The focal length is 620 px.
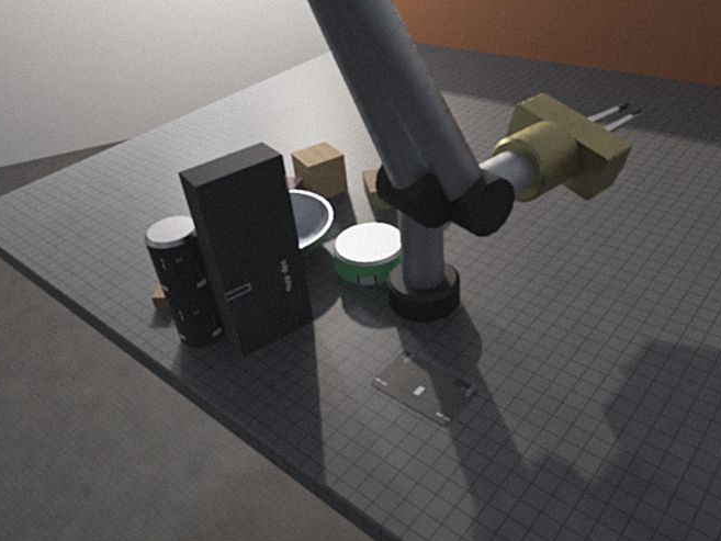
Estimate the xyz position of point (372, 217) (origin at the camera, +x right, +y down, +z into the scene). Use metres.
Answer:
(0.016, -0.070, 0.818)

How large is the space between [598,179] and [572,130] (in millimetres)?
59

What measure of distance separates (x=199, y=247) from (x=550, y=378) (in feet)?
1.142

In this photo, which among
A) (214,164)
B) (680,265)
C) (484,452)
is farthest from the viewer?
(680,265)

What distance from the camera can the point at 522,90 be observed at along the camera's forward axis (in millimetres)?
1123

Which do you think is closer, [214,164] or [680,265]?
[214,164]

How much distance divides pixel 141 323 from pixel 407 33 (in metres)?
0.429

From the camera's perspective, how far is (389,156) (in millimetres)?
533

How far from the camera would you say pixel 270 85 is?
128.1 cm

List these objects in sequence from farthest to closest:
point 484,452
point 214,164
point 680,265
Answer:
point 680,265, point 214,164, point 484,452

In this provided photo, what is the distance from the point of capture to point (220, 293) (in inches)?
23.34

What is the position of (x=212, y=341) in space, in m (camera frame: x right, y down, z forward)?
(-0.154, 0.074, 0.637)

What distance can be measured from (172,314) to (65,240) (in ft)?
1.073

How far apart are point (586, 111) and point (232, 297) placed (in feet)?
2.376

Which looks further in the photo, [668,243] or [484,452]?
[668,243]

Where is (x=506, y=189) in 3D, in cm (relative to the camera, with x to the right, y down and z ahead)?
(13.4, -7.4, 56.6)

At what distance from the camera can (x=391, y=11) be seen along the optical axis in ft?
1.467

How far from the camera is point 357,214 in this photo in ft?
2.719

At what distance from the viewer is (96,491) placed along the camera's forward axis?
1.351 meters

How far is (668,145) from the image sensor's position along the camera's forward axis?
2.954 ft

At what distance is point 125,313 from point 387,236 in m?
0.313

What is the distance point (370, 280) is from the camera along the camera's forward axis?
690mm

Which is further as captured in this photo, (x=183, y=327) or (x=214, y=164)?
(x=183, y=327)
